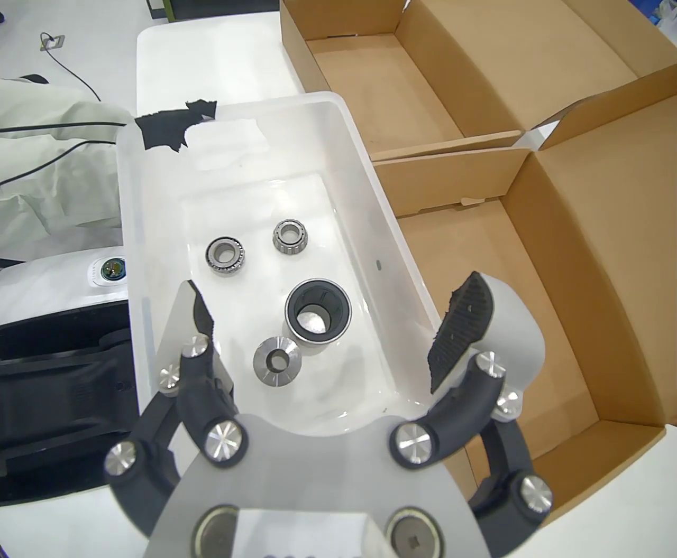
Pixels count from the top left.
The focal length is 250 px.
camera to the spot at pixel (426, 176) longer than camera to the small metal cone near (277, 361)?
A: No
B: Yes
B
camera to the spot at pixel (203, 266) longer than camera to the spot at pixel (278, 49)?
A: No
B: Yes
A
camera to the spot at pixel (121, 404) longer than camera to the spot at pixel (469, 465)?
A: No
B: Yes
B
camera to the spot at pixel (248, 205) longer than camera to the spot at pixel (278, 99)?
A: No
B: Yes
B
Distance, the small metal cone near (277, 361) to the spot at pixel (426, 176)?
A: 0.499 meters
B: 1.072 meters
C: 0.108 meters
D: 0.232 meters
D
